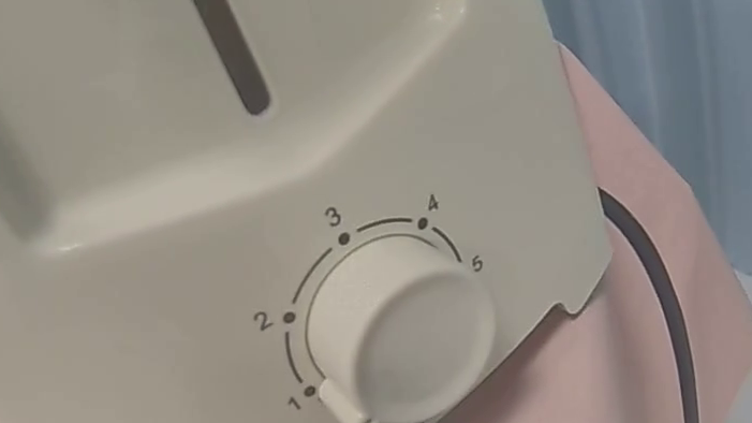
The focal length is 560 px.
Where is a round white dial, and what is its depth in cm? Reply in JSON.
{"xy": [400, 323], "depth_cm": 8.0}
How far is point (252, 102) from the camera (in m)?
0.083
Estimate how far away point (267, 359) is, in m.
0.081
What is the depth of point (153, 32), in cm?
7.3
